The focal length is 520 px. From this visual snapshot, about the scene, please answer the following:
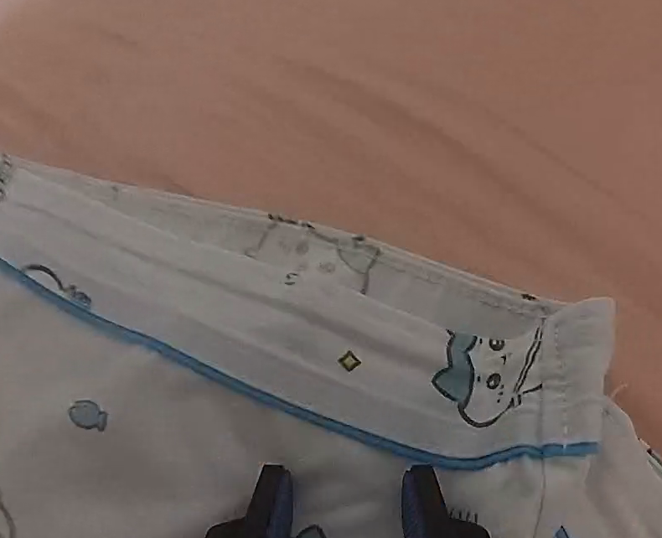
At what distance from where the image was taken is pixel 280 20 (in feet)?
0.668

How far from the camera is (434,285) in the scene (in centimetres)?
13.6

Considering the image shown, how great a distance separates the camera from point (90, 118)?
183 mm

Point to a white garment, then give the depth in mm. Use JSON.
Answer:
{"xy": [85, 436], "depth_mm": 122}

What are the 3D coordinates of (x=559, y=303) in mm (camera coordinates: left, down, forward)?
(-62, 8, 131)

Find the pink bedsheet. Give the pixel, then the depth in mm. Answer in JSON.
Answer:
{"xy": [437, 59], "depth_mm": 186}

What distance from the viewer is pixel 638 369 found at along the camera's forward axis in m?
0.124

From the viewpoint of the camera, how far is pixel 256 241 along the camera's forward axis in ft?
0.482

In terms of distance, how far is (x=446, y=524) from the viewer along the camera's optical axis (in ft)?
0.292

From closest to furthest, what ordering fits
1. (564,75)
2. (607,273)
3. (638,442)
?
(638,442) → (607,273) → (564,75)

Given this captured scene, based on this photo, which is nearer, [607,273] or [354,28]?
[607,273]

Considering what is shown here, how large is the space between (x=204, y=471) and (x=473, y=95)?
0.493 ft

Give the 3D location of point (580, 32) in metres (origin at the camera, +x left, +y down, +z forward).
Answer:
(-0.109, -0.111, 0.198)

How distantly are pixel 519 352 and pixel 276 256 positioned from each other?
0.070 metres

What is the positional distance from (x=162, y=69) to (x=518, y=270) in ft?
0.509

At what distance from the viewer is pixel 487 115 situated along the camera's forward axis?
170mm

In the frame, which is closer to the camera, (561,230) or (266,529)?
(266,529)

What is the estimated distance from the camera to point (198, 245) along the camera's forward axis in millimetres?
147
